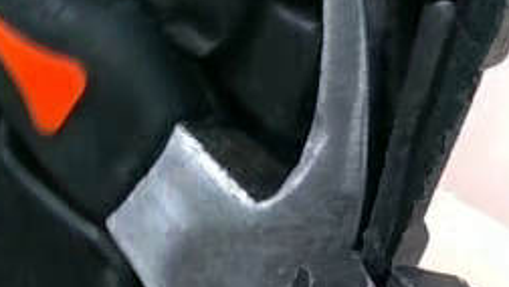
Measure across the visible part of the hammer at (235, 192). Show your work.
True size ≈ 2.8 cm
Edge pixels: (166, 146), (328, 255)
Apparent size = √((328 − 166)² + (255 − 146)²) = 195 px
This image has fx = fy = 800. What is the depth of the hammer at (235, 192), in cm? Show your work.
Depth = focal length × true size ÷ apparent size = 800 × 2.8 ÷ 195 = 11.5 cm
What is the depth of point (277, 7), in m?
0.107
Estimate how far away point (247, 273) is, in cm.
11.5
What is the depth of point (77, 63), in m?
0.114
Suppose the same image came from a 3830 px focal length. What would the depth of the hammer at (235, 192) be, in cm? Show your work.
Depth = focal length × true size ÷ apparent size = 3830 × 2.8 ÷ 195 = 55.0 cm
